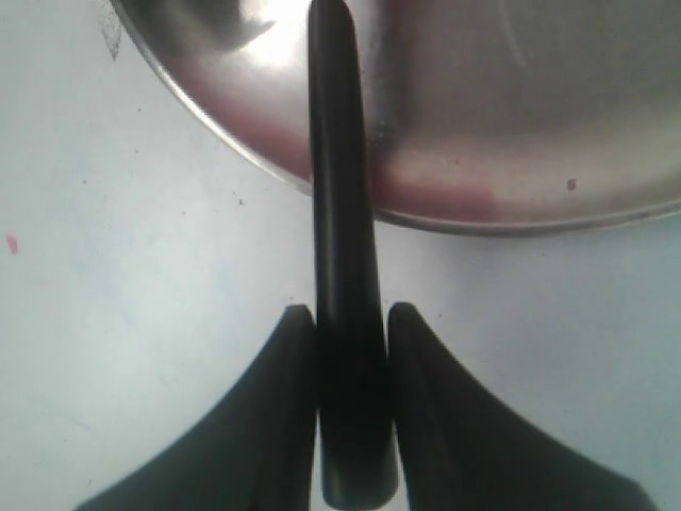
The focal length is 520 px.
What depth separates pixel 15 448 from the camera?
23.7cm

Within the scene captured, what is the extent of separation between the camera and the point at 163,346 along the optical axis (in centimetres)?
20.2

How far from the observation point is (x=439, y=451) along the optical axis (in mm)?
67

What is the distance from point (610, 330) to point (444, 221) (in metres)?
0.055

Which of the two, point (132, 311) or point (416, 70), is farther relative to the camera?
point (132, 311)

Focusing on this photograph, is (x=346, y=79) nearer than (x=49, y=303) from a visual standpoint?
Yes

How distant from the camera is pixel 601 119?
13.4 centimetres

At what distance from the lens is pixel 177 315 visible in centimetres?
20.0

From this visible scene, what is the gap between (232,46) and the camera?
0.551ft

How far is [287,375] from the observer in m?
0.087

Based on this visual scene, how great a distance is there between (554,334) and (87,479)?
194 millimetres

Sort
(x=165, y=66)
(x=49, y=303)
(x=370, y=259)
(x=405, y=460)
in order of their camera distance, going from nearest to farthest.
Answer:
(x=405, y=460) < (x=370, y=259) < (x=165, y=66) < (x=49, y=303)

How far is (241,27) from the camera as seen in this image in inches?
6.56

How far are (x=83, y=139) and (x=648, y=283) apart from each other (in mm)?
205

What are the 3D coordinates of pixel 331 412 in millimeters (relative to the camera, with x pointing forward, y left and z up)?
(78, 1, -27)

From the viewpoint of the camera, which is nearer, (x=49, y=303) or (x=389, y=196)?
(x=389, y=196)

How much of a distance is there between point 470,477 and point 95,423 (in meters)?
0.202

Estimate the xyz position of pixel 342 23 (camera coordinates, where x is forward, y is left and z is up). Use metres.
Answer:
(0.134, -0.001, 0.052)

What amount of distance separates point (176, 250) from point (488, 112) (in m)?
0.123

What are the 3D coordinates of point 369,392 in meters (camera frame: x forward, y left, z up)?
(0.082, -0.005, -0.025)

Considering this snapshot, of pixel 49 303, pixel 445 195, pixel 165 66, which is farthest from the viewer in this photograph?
pixel 49 303

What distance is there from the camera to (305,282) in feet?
0.585

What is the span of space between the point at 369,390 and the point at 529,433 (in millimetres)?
25
